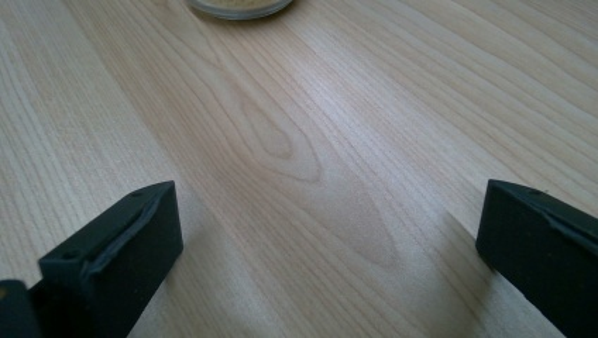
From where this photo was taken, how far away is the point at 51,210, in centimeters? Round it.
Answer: approx. 7 centimeters
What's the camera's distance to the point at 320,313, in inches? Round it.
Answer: approx. 2 inches
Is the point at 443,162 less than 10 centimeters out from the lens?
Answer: yes
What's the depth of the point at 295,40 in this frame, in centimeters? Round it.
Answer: approx. 9 centimeters
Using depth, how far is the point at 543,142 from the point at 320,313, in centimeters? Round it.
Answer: approx. 7 centimeters
